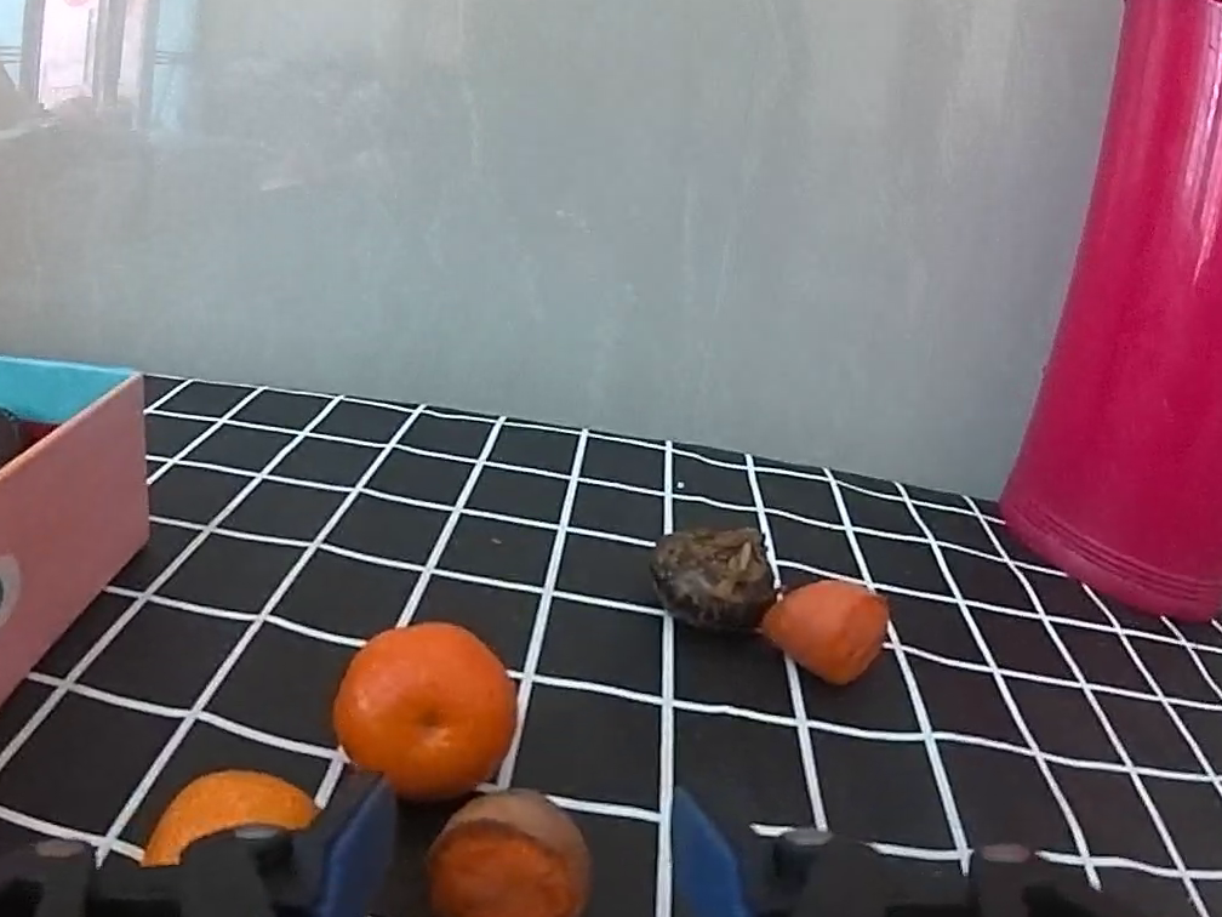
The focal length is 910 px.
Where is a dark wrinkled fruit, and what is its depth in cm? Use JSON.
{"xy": [712, 579], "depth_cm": 27.4}
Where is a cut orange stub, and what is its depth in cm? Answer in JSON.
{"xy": [512, 872], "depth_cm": 15.7}
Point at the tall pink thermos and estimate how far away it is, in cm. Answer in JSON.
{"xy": [1212, 245], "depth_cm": 28.4}
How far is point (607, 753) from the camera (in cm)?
22.7
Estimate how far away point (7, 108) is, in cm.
40.2
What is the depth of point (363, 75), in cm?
39.1
